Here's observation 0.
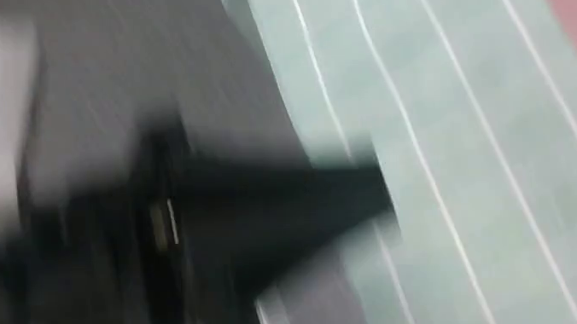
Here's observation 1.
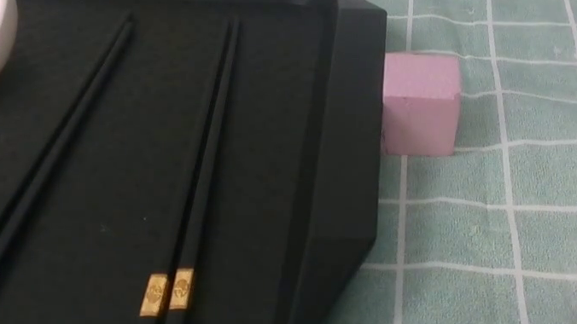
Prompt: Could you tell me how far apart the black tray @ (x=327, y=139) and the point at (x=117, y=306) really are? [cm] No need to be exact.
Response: About 11 centimetres.

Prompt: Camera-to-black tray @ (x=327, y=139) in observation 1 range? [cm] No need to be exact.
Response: About 32 centimetres.

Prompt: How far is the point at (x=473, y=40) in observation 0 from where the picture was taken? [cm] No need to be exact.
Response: About 41 centimetres.

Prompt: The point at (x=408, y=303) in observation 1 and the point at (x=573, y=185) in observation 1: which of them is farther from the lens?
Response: The point at (x=573, y=185) in observation 1.

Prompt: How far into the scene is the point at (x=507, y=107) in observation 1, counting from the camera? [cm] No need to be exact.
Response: About 38 centimetres.

